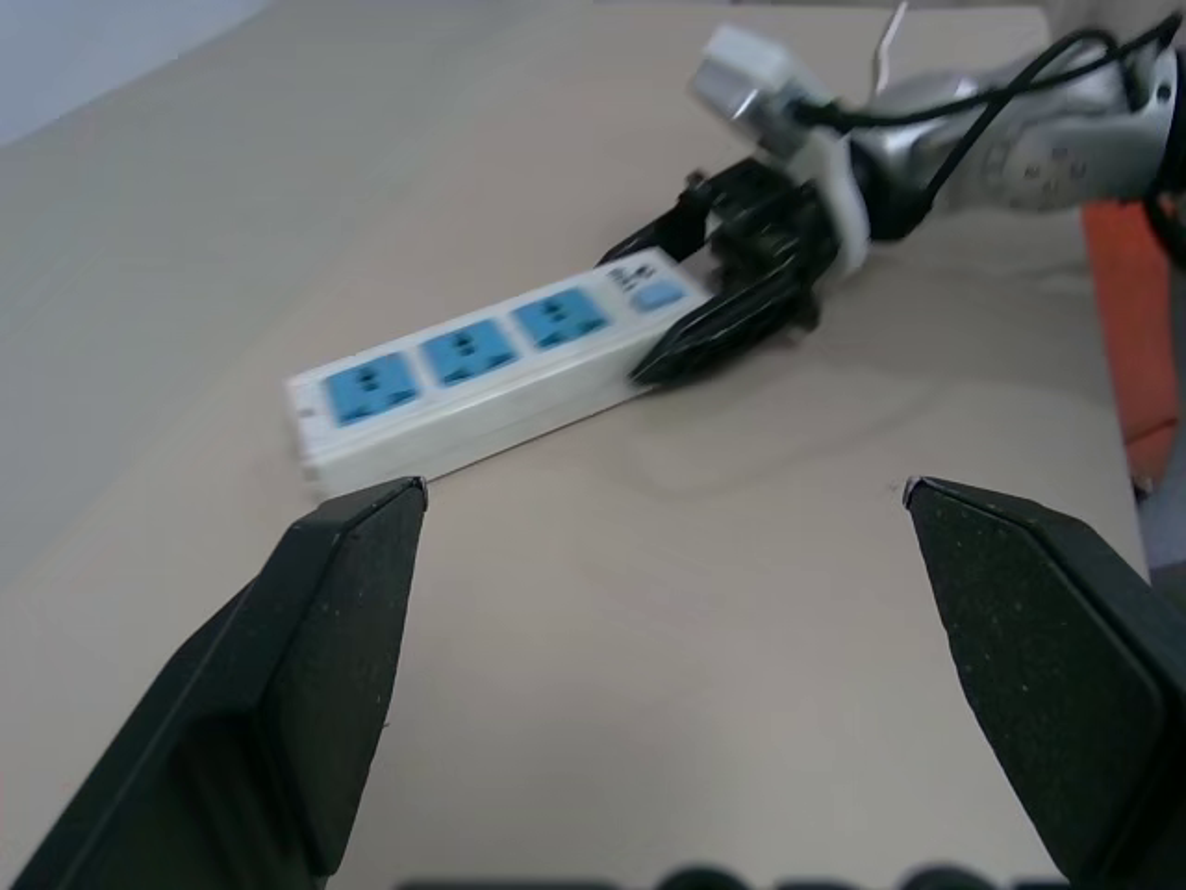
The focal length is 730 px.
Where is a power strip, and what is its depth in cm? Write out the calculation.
Pixel: (454, 394)
Edges: (300, 450), (684, 313)
Span in the image = √((684 - 300)² + (450 - 313)²) = 408 px
Actual span ≈ 15.9 cm
Depth = focal length · actual span / span in the image = 730 · 15.9 / 408 = 28.4 cm
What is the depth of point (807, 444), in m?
0.295
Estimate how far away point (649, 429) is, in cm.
30.7
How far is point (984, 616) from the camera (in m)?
0.084
